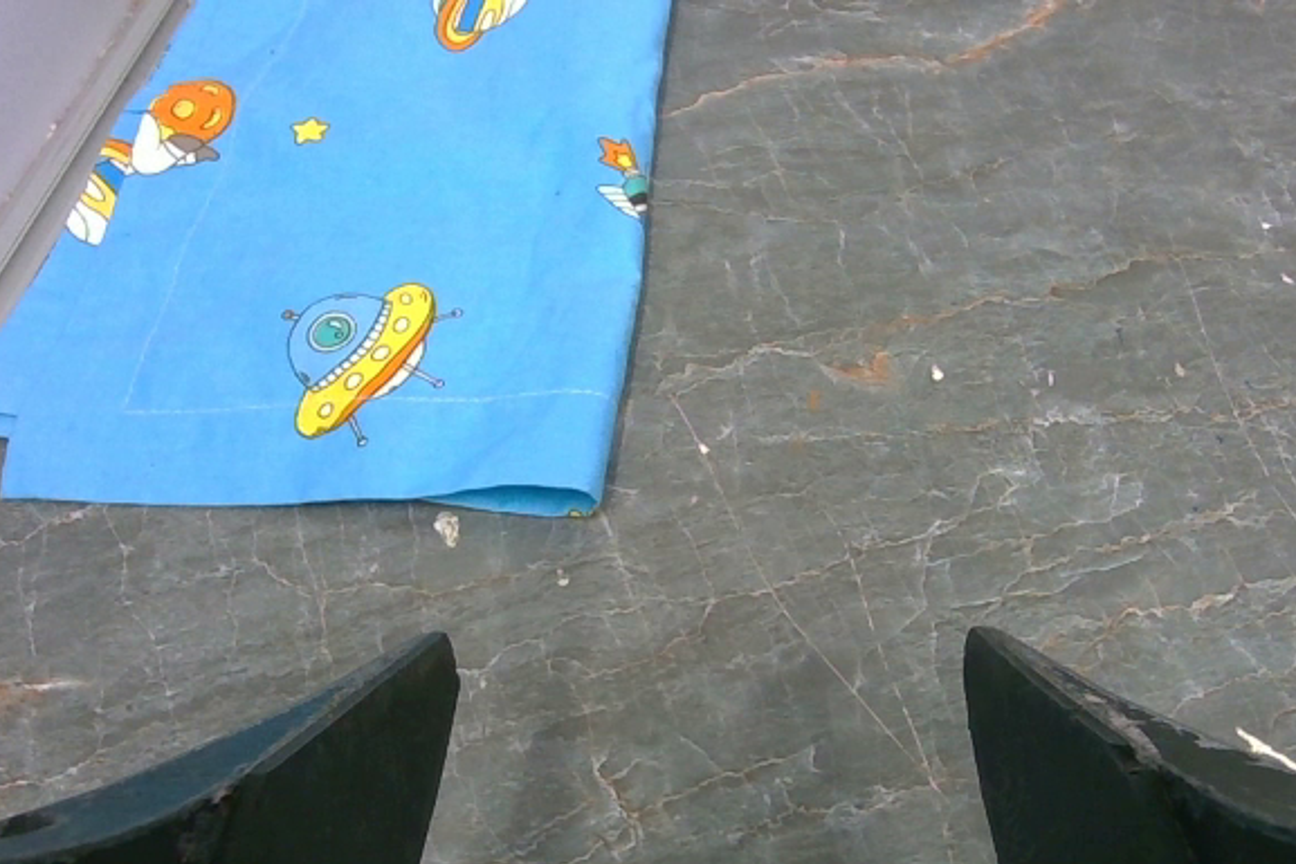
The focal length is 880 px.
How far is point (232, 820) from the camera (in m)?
0.080
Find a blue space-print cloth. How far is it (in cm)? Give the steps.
Position in the image: (340, 274)
Endpoints: (59, 243), (641, 257)
Size in the image = sqrt((641 - 59)^2 + (257 - 243)^2) = 582 px
Physical size: about 18.1 cm
Depth = focal length * physical size / size in the image = 880 * 18.1 / 582 = 27.4 cm
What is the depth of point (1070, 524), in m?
0.229
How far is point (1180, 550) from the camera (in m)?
0.226
